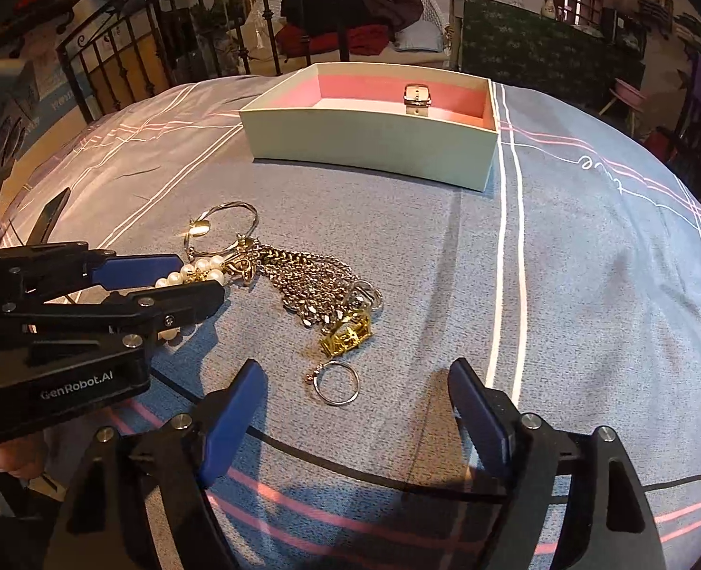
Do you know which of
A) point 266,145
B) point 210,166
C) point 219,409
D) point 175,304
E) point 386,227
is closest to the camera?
point 219,409

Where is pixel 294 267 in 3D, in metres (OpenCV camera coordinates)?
(-0.030, -0.009, 0.154)

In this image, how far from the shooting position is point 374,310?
13.8 centimetres

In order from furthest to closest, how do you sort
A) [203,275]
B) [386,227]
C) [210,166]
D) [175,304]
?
1. [210,166]
2. [386,227]
3. [203,275]
4. [175,304]

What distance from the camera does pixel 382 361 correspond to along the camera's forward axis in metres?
0.124

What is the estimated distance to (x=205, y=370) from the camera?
121 mm

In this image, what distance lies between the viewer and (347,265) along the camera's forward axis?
15.7 cm

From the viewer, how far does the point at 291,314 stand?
0.140m

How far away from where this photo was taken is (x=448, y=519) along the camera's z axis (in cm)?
7.6

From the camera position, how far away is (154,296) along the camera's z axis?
0.322ft

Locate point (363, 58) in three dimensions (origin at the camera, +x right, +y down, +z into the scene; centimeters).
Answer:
(5.9, -107.4, 108.4)

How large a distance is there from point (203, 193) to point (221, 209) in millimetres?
41

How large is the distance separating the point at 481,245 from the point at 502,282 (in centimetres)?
2.8

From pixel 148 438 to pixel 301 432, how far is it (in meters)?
0.061

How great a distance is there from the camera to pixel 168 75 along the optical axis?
29.90 inches

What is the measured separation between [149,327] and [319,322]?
7.6 centimetres

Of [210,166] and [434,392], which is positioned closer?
[434,392]

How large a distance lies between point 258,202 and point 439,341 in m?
0.152

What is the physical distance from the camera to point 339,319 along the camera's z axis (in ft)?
0.439

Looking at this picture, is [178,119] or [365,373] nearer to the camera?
[365,373]

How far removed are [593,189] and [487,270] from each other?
0.539ft

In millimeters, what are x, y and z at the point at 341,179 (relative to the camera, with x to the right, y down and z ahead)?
(-6, -77, 204)

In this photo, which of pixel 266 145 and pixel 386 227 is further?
pixel 266 145
